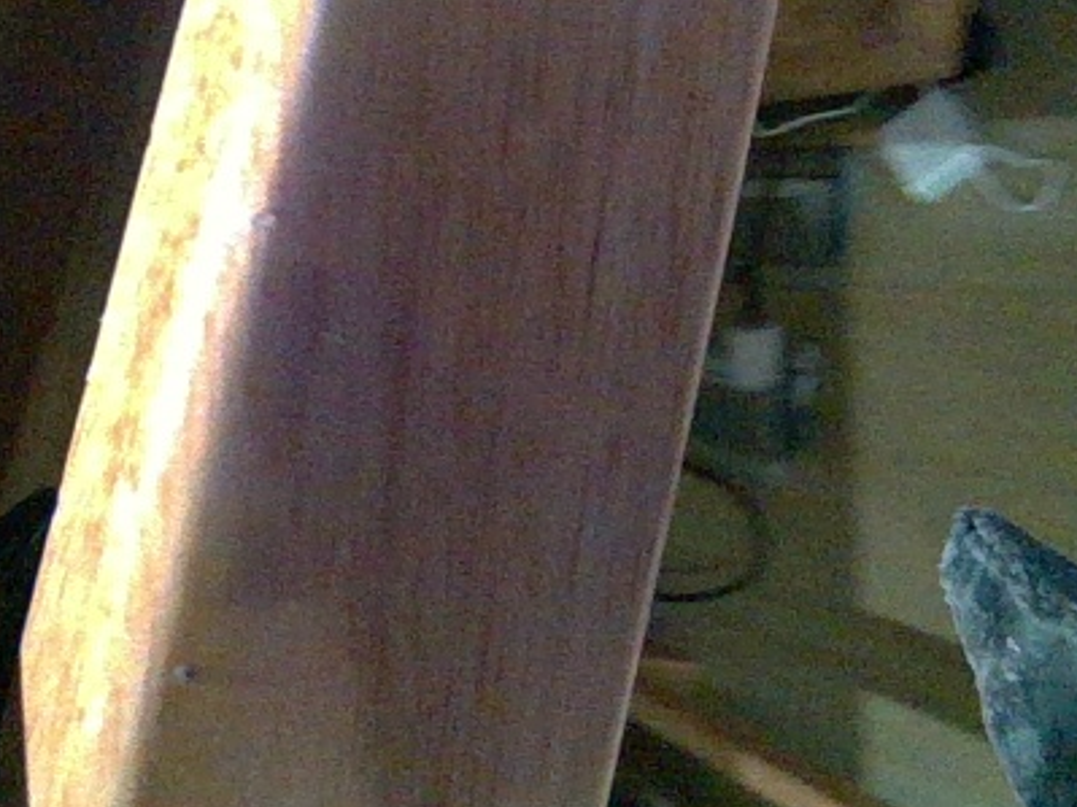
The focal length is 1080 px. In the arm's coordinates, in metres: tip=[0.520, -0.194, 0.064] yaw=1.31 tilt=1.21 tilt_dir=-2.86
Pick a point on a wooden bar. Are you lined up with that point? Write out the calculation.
Wooden bar: pixel (452, 190)
Spot straight below the gripper: (514, 541)
Gap right in the picture ≈ 0.027 m (measured in the arm's xy plane; from this camera angle, the point appears left of the landing spot)
Gap up in the picture ≈ 0.014 m
Picture right, in the arm's axes = (cos(yaw), sin(yaw)) = (cos(1.31), sin(1.31)) = (0.258, 0.966)
Picture up, in the arm's axes = (-sin(yaw), cos(yaw)) = (-0.966, 0.258)
Move = gap right · picture right + gap up · picture up = 0.027 · (0.258, 0.966) + 0.014 · (-0.966, 0.258) = (-0.007, 0.030) m
Goal = tip + move = (0.520, -0.194) + (-0.007, 0.030) = (0.513, -0.164) m
Distance to move = √((-0.007)² + 0.030²) = 0.031 m
Lined up (within 0.02 m)? 0.031 ≥ 0.02, so no
